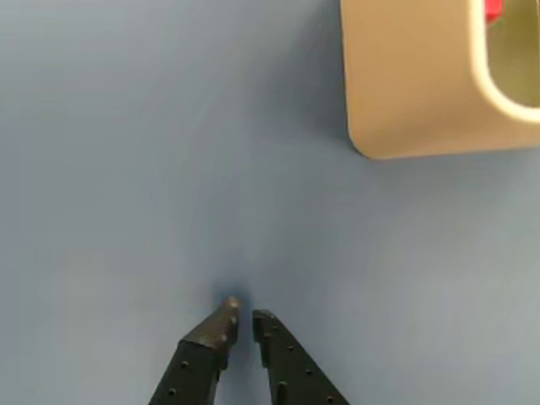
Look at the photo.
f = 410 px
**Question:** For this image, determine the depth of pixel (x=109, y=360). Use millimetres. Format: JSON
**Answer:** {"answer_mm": 162}

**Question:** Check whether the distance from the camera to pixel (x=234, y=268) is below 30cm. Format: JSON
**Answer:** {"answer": true}

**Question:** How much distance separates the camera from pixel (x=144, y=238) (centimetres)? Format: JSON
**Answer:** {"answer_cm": 16.6}

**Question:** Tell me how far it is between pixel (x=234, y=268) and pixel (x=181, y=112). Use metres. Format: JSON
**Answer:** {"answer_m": 0.069}

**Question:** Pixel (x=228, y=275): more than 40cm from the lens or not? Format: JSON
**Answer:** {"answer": false}

